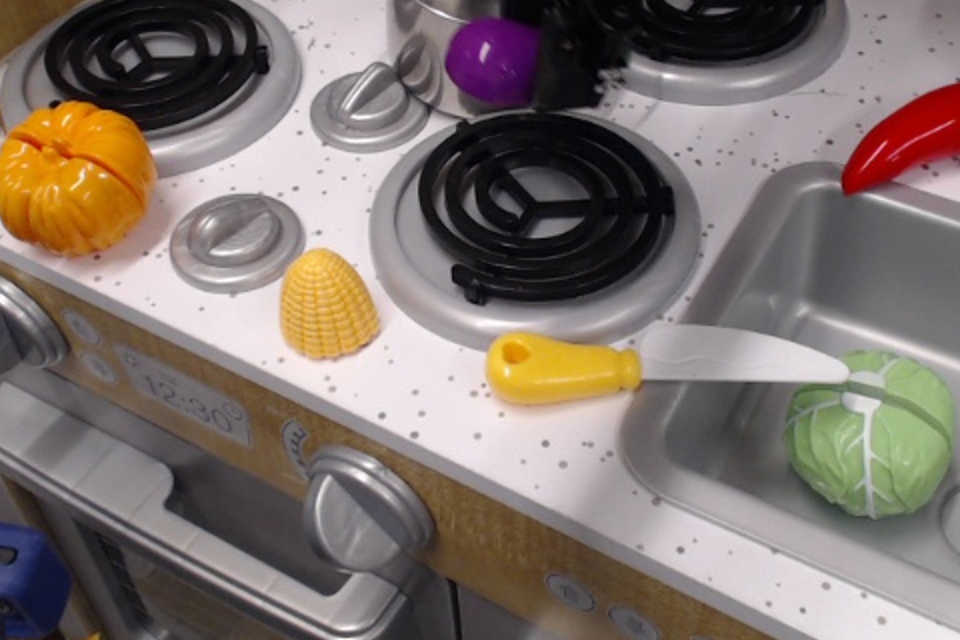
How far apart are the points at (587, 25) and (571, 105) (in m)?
0.049
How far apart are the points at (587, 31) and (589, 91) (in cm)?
4.1
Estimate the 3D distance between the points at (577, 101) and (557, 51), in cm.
3.8
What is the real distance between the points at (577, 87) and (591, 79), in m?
0.006
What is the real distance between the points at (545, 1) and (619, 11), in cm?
8.3
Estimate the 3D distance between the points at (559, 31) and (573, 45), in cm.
0.7
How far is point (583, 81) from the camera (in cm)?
44.0
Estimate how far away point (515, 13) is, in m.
0.468
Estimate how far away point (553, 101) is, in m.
0.435
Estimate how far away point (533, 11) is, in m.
0.470
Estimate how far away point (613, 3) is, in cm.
39.1
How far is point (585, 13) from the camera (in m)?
0.406
